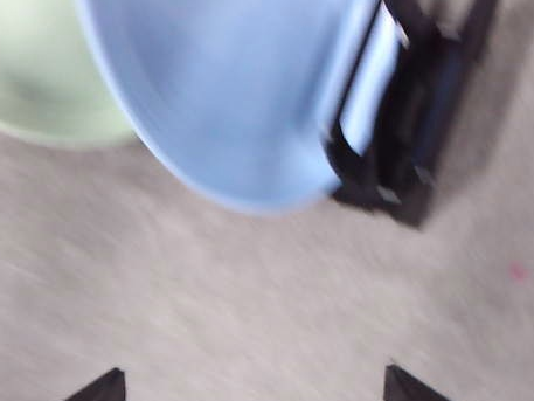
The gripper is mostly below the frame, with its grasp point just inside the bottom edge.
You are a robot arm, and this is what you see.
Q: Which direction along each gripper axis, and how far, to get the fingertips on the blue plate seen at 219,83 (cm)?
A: left: 1.8 centimetres, then up: 5.7 centimetres, then forward: 19.5 centimetres
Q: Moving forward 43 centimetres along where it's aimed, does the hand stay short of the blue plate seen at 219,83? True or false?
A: false
